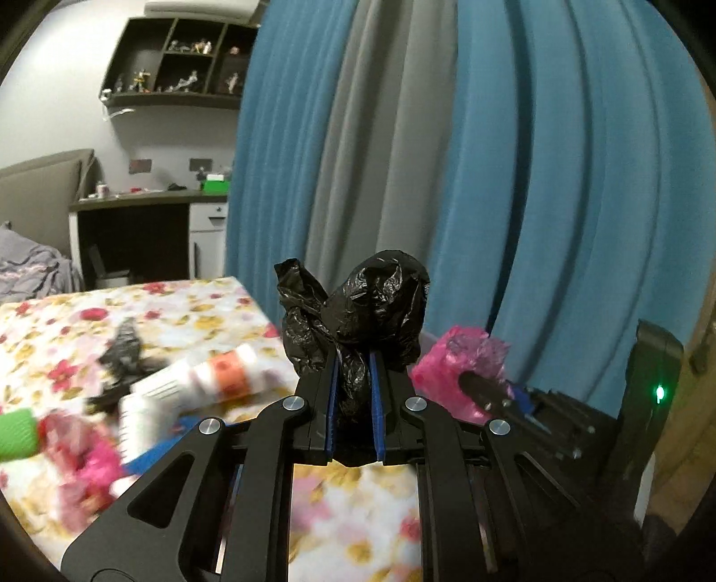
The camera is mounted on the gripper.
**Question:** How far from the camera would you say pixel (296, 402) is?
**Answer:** Looking through the camera, pixel (296, 402) is about 0.075 meters away.

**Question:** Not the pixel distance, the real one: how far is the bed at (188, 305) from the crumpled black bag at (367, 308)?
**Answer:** Measured point to point, the bed at (188, 305) and the crumpled black bag at (367, 308) are 0.537 meters apart.

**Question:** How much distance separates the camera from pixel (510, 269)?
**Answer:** The distance from the camera to pixel (510, 269) is 0.392 meters.

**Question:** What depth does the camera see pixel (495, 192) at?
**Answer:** From where the picture was taken, pixel (495, 192) is about 0.371 meters away.

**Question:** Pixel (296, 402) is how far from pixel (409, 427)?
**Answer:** Measured point to point, pixel (409, 427) and pixel (296, 402) are 0.034 meters apart.

